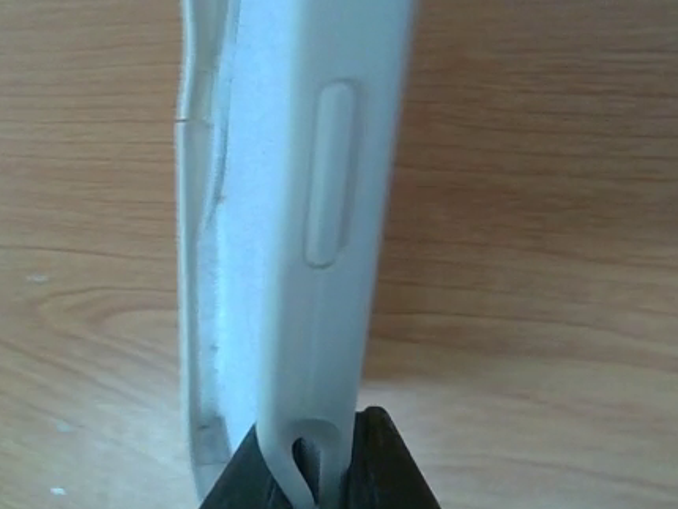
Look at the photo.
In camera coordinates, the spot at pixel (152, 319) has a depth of 177 mm.
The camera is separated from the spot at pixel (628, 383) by 134 mm.
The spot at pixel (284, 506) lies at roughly 72 mm from the camera.
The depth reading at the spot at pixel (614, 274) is 132 mm.
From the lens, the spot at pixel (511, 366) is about 142 mm away.
